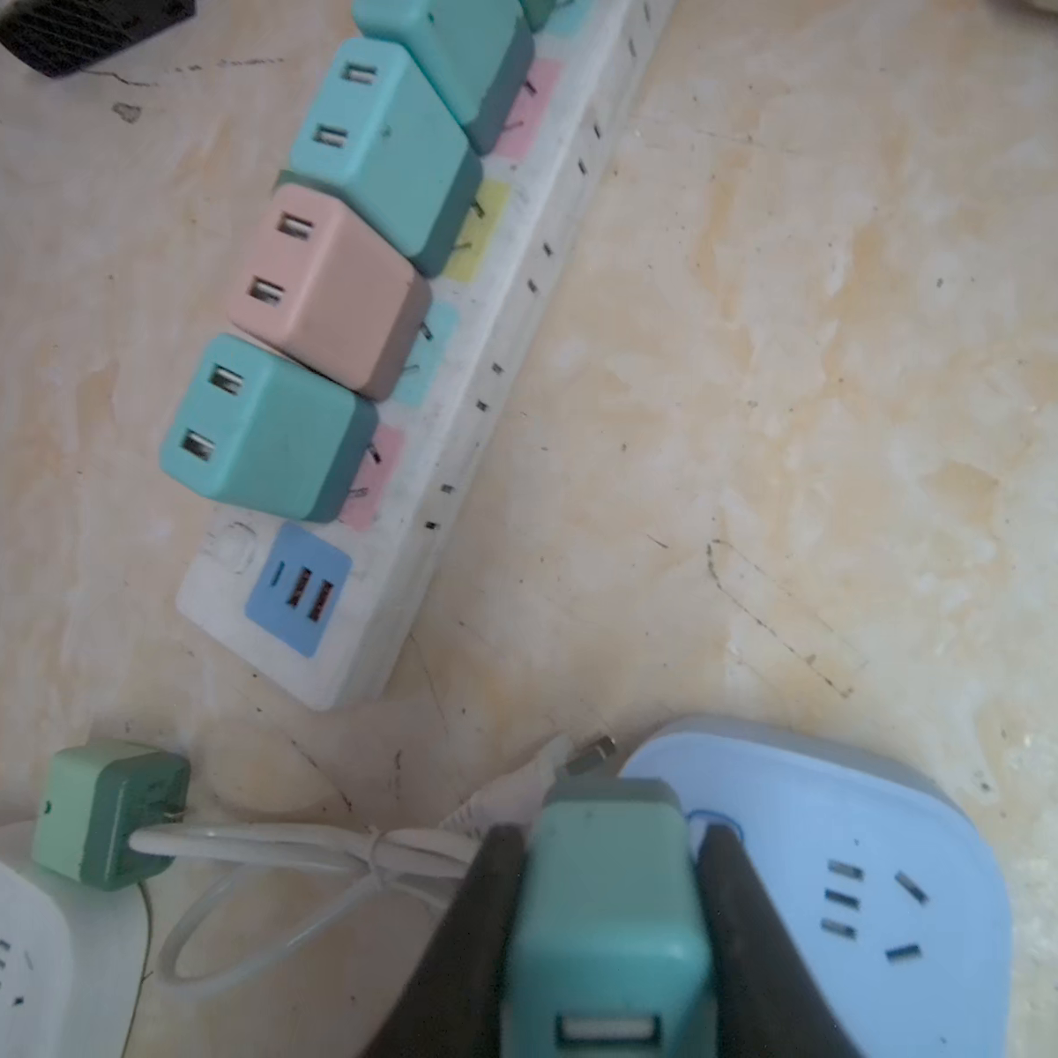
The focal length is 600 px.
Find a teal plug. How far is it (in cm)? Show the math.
Location: (607, 924)
Edges: (515, 915), (705, 915)
Apparent size = 705 - 515 = 190 px
True size ≈ 2.3 cm
Distance = focal length × true size / apparent size = 600 × 2.3 / 190 = 7.3 cm
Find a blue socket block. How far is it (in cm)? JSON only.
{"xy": [878, 871], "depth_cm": 14.1}
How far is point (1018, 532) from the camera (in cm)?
16.8
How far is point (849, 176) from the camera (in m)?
0.194
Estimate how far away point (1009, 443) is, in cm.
17.1
